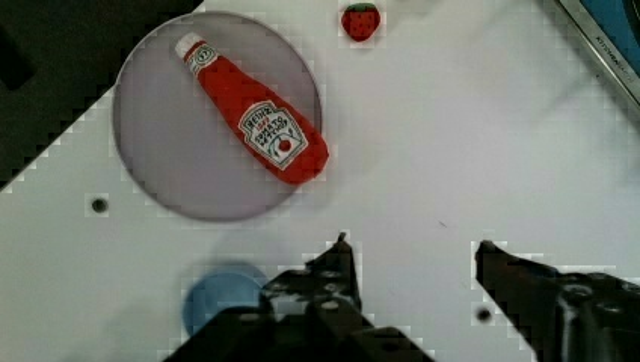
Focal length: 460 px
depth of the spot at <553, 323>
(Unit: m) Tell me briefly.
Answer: The depth of the spot at <553, 323> is 0.128 m.
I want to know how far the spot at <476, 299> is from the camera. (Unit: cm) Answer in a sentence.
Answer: The spot at <476, 299> has a depth from the camera of 54.9 cm.
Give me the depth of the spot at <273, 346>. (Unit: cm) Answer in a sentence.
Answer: In this image, the depth of the spot at <273, 346> is roughly 10.3 cm.
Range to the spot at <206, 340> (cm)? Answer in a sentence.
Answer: The z-distance from the camera to the spot at <206, 340> is 9.6 cm.
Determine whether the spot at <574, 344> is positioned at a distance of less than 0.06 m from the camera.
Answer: No
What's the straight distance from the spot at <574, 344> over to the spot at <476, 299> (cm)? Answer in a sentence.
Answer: In the real scene, the spot at <574, 344> and the spot at <476, 299> are separated by 45.6 cm, point to point.
